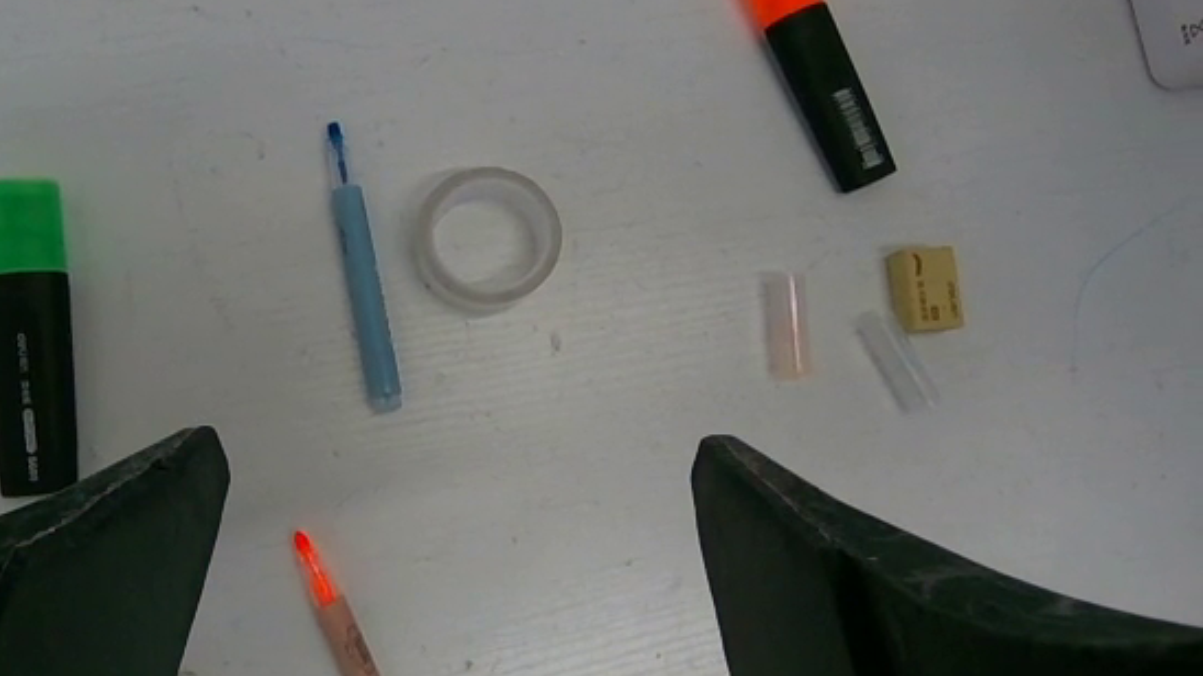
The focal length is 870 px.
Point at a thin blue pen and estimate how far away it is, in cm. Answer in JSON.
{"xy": [350, 203], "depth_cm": 30.5}
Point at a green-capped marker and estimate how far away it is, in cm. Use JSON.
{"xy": [27, 323], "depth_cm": 27.9}
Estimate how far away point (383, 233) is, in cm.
31.4
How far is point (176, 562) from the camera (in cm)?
13.1
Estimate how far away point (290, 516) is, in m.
0.298
